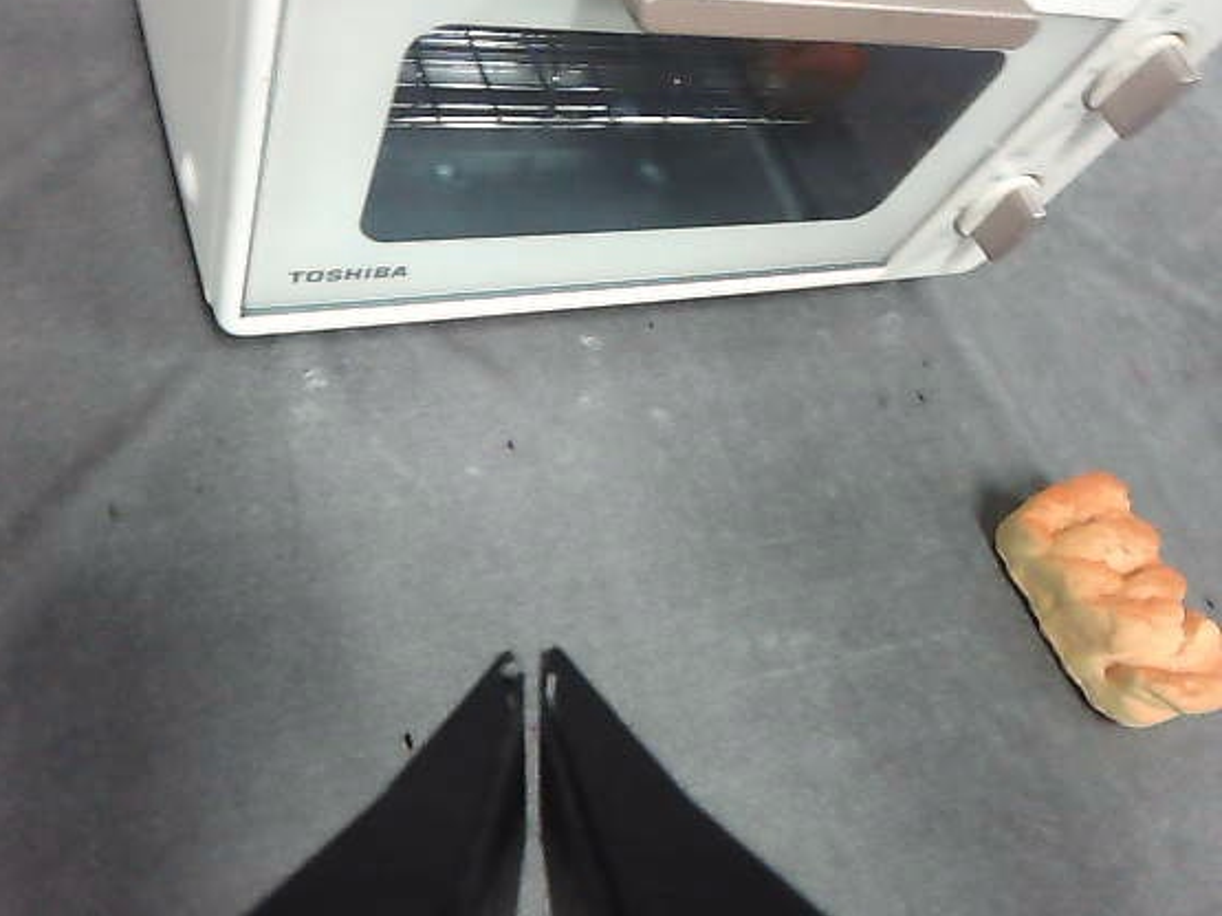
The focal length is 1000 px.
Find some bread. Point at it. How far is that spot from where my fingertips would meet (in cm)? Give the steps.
Where the fingertips would meet: pixel (533, 643), depth ≈ 13.3 cm
Bread: pixel (1141, 655), depth ≈ 38.7 cm
Ahead = object depth - fingertip depth = 38.7 - 13.3 = 25.4 cm
Right of the fingertips ≈ 23.4 cm
Down from the fingertips ≈ 5.5 cm
Distance = sqrt(ahead^2 + right^2 + down^2) = sqrt(25.4^2 + 23.4^2 + 5.5^2) = 35.0 cm
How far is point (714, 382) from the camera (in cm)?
44.3
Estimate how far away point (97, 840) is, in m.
0.280
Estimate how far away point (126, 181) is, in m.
0.395
